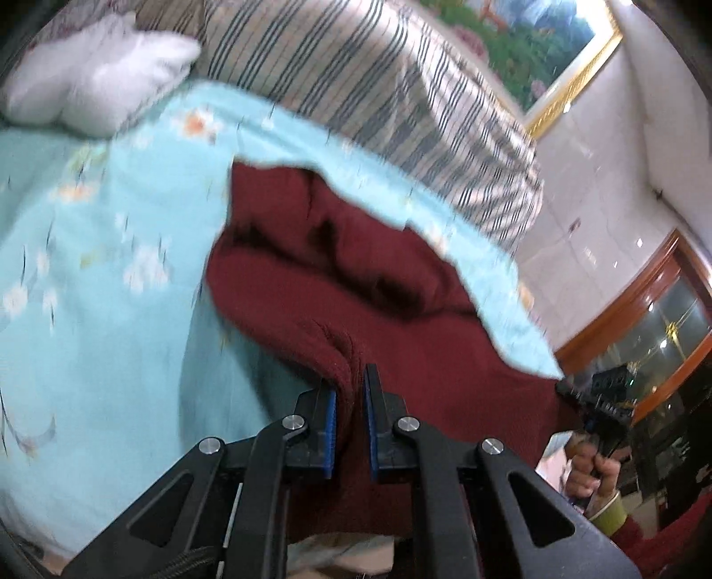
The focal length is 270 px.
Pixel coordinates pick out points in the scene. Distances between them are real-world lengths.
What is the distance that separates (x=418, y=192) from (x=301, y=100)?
388mm

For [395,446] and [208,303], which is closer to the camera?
[395,446]

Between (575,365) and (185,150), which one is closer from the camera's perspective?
(185,150)

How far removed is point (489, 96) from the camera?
603 mm

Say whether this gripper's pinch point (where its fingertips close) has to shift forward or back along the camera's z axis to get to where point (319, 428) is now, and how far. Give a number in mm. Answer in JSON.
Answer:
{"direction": "back", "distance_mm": 54}

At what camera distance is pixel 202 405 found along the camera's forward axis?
0.17m

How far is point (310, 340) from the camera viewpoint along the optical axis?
135mm

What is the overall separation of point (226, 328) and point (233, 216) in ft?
0.47

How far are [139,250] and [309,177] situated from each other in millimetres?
312

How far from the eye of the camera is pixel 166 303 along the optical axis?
0.20m

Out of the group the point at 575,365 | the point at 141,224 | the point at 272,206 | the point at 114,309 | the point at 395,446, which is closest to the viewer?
the point at 395,446

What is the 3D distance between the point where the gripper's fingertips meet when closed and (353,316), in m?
0.19

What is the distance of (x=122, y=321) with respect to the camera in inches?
6.30

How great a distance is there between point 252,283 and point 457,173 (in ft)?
2.37

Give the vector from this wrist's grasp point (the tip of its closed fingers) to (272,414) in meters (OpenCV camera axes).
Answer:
(-0.062, 0.057, 0.070)

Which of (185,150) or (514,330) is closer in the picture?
(185,150)

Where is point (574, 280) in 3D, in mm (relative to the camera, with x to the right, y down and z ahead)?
(1557, -131, 1442)

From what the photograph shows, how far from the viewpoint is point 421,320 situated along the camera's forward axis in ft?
1.33

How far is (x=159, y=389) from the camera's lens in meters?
0.15

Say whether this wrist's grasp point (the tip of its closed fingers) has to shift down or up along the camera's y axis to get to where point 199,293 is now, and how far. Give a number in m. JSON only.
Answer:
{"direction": "up", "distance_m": 0.040}

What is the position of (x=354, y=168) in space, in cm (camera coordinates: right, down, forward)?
(0.9, -29.9, 57.9)

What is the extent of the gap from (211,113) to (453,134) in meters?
0.61

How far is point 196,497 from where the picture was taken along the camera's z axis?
4.4 centimetres

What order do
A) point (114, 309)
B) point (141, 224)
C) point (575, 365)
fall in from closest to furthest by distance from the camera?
point (114, 309) → point (141, 224) → point (575, 365)

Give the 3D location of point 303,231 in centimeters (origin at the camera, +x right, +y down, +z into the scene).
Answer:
(-5.8, -8.4, 32.9)

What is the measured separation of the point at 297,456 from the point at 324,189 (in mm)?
415

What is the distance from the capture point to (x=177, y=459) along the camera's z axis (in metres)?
0.14
